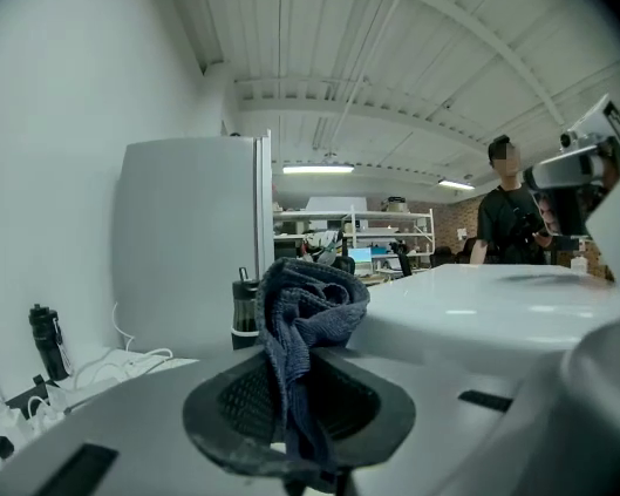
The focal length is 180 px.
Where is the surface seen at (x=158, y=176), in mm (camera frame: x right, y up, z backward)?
(-497, 250, -451)

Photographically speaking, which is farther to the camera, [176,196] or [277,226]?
[277,226]

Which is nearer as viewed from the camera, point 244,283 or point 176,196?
point 244,283

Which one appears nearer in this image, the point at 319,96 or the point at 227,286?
the point at 227,286

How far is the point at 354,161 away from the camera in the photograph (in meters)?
3.39

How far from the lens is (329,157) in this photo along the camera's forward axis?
260.4 cm

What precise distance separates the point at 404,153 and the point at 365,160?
2.544 feet

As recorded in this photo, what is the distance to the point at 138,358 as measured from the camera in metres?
0.34

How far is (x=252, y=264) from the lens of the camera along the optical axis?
0.54 m

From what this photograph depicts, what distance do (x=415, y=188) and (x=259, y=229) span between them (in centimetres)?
459.3

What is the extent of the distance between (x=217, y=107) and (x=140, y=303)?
1488mm

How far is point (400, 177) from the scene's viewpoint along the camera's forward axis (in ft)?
12.03

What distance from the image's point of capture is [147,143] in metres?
0.43

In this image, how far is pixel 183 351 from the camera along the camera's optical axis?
0.44 m

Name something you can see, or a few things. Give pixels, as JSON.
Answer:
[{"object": "cloth", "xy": [312, 306]}, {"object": "microwave", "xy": [489, 311]}]

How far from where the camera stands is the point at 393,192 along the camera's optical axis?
3.89 meters

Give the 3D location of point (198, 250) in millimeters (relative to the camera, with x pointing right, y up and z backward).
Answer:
(-347, -4, -490)

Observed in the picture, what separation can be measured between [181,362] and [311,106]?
98.24 inches
